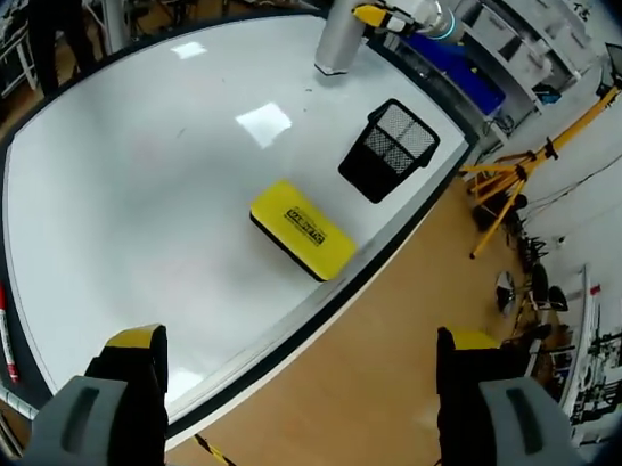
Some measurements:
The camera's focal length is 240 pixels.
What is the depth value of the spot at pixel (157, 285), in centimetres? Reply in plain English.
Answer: From the viewpoint of this photo, the spot at pixel (157, 285) is 20.1 cm away.
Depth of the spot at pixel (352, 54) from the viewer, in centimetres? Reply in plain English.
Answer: From the lens, the spot at pixel (352, 54) is about 27.8 cm away.
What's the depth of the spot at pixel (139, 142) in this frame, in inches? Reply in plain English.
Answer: The camera is separated from the spot at pixel (139, 142) by 9.5 in.
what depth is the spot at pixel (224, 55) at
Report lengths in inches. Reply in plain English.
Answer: Measured from the camera, the spot at pixel (224, 55) is 13.3 in away.
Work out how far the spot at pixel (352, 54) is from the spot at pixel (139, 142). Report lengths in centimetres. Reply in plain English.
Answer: The segment joining the spot at pixel (352, 54) and the spot at pixel (139, 142) has a length of 32.5 cm.
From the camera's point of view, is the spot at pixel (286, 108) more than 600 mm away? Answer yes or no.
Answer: no
